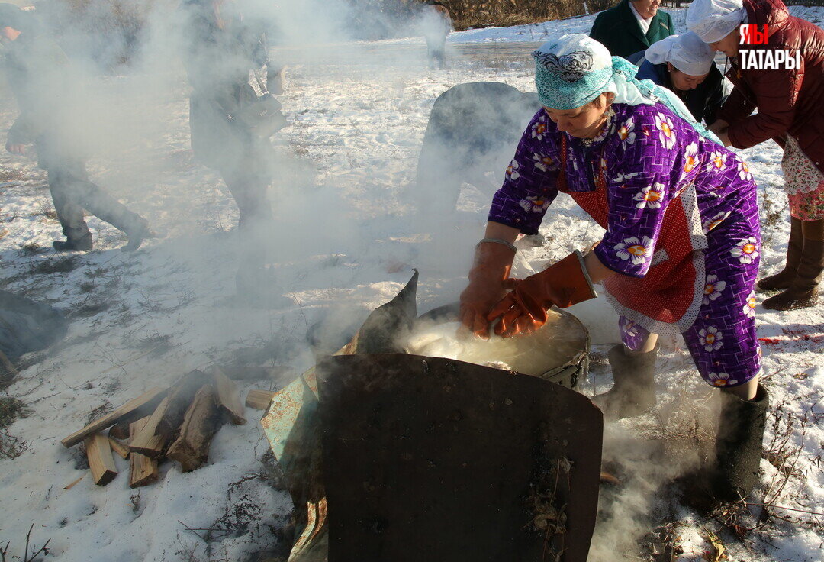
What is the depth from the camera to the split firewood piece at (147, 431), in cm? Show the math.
Edges: (168, 398), (129, 447)
Physical size across the line of sight: about 36.3 cm
Size in the image = sqrt((168 - 129)^2 + (447 - 398)^2) = 63 px
Focal length: about 470 px
Distance from the camera = focal length * physical size / size in the image = 470 * 36.3 / 63 = 270.8 cm
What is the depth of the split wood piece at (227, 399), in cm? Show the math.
Edges: (218, 367), (237, 424)
Physical size across the line of sight: about 37.6 cm
Size in the image = sqrt((237 - 218)^2 + (424 - 367)^2) = 60 px
Distance from the camera = focal length * physical size / size in the image = 470 * 37.6 / 60 = 294.5 cm
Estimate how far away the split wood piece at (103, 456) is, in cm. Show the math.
Edges: (93, 435), (106, 484)
Physical size across the line of sight: about 29.4 cm
Size in the image = sqrt((106 - 93)^2 + (484 - 435)^2) = 51 px
Distance from the camera = focal length * physical size / size in the image = 470 * 29.4 / 51 = 270.9 cm
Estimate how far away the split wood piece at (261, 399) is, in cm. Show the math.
Edges: (245, 399), (272, 399)
Physical size across the line of sight: about 17.3 cm
Size in the image = 272 - 245 = 27 px
Distance from the camera = focal length * physical size / size in the image = 470 * 17.3 / 27 = 301.1 cm
